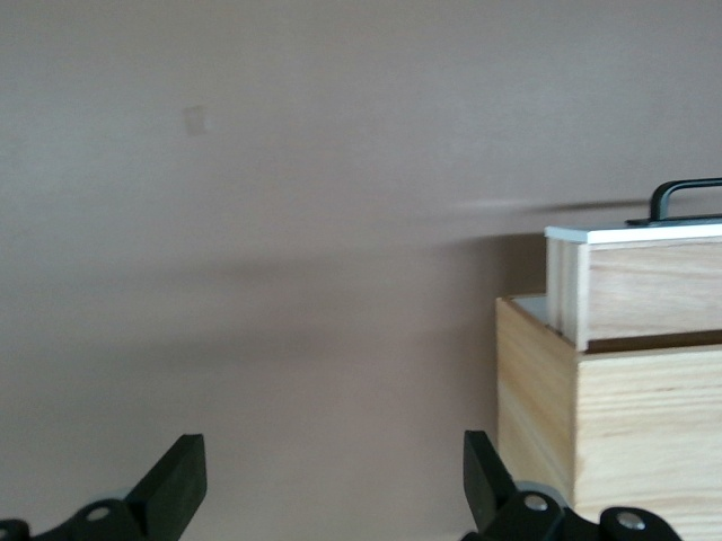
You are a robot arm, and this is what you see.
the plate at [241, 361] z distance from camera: Not visible.
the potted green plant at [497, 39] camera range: Not in frame.
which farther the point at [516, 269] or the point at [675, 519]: The point at [516, 269].
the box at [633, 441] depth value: 0.342 metres.
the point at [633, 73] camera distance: 0.469 metres.
